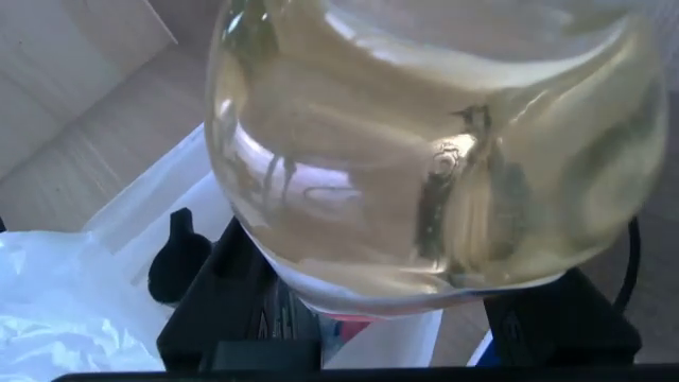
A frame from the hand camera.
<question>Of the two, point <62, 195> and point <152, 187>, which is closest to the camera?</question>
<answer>Point <152, 187></answer>
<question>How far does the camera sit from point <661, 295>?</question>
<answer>About 213 millimeters</answer>
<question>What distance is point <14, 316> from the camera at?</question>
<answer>About 166 millimeters</answer>
